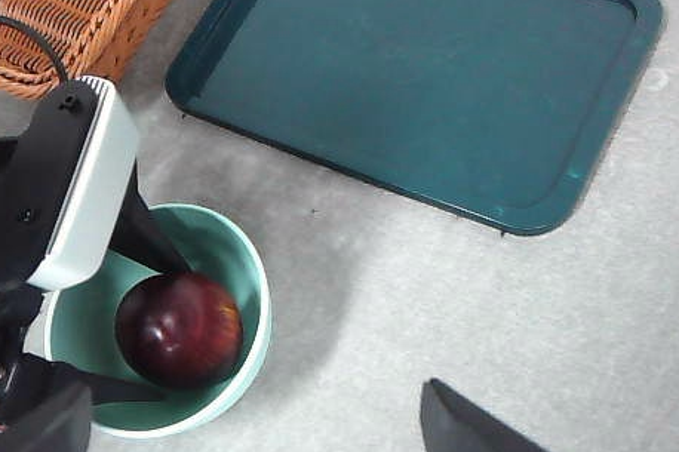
Give the lateral move that would center the gripper on the dark tray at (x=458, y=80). In metres, please. Roughly is fine. Format: JSON Count right as positive.
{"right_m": 0.12}
Okay so which is closer to the fingers, the dark maroon plum or the teal bowl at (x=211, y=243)? Format: JSON
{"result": "dark maroon plum"}
How far in front of the tool tip does the dark tray sit along the gripper's pointing direction, ignoring sideways offset (metres)? Roughly is fine. Format: JSON
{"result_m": 0.29}
